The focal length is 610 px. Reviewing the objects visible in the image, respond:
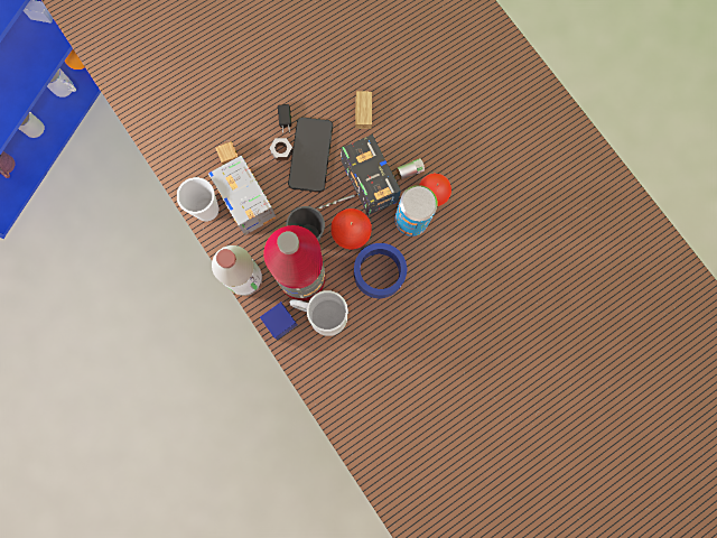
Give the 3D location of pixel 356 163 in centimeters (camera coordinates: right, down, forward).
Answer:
(-0.3, -19.7, 112.8)

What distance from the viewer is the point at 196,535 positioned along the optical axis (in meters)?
1.871

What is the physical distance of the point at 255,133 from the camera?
121.1 centimetres

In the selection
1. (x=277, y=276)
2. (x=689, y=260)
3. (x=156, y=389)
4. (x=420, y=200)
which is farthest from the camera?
(x=156, y=389)

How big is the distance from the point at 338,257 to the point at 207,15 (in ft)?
1.903

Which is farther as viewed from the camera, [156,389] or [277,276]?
[156,389]

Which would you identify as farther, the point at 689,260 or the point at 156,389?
the point at 156,389

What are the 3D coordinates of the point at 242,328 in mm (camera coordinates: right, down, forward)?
(-381, 197, 1989)

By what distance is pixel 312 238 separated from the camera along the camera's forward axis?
3.032 ft

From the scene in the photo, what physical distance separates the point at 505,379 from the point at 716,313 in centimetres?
43.3

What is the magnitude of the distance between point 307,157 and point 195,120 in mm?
239

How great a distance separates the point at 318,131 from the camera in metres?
1.207

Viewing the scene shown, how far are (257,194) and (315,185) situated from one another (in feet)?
0.427

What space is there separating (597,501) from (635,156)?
142.4 cm

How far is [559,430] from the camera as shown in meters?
1.122

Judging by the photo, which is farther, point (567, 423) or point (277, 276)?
point (567, 423)

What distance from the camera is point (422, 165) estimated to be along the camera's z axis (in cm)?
118.2

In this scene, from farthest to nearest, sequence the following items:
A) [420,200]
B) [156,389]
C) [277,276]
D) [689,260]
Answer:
[156,389] → [689,260] → [420,200] → [277,276]

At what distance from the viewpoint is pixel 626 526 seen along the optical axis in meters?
1.094

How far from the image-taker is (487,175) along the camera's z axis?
1.208 metres

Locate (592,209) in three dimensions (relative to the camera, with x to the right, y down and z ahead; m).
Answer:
(0.463, -0.119, 1.201)

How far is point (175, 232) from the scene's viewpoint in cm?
204.2

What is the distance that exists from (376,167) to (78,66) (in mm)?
1467
